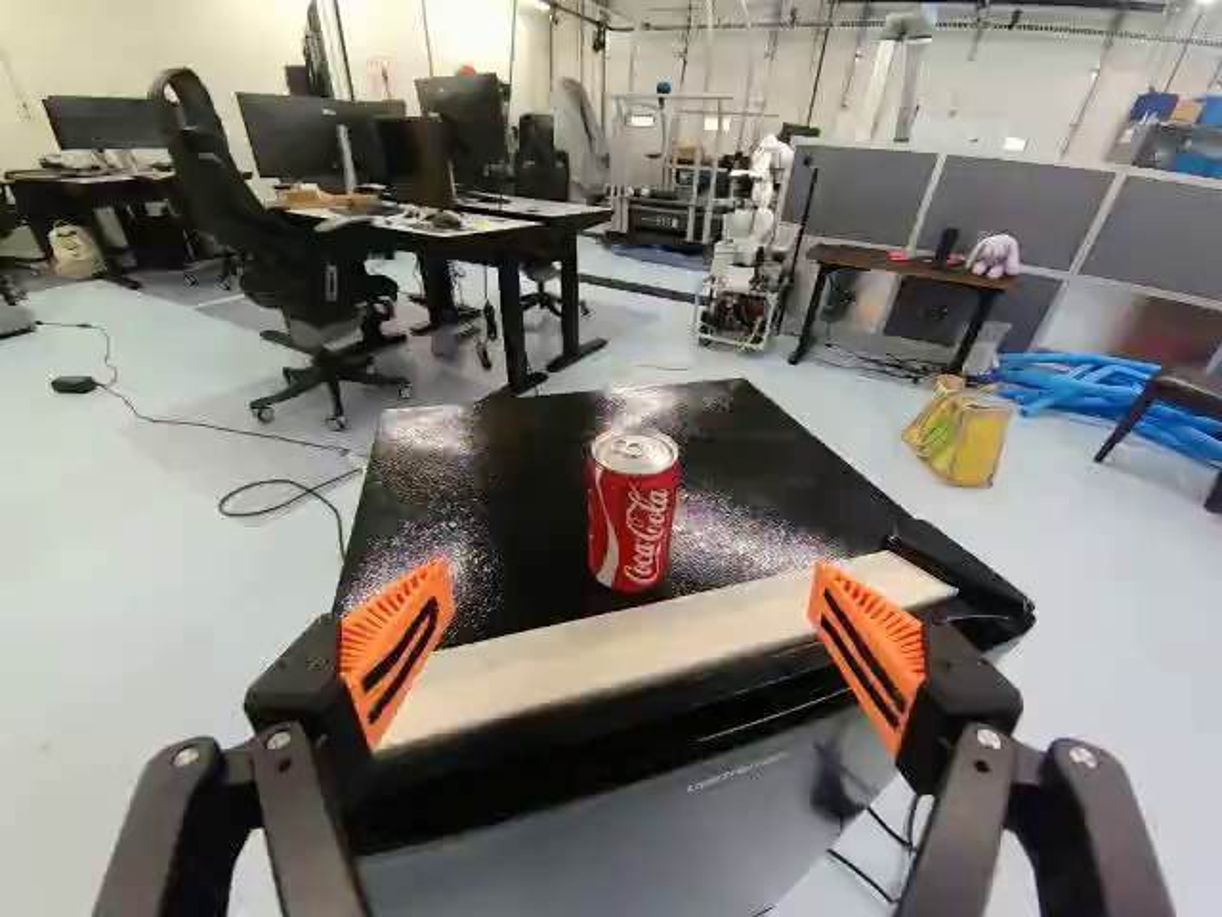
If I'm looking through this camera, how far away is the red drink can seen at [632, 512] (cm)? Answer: Approximately 28.0 cm
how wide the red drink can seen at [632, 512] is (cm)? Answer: Approximately 5.5 cm
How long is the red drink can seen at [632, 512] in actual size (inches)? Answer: Approximately 4.4 in
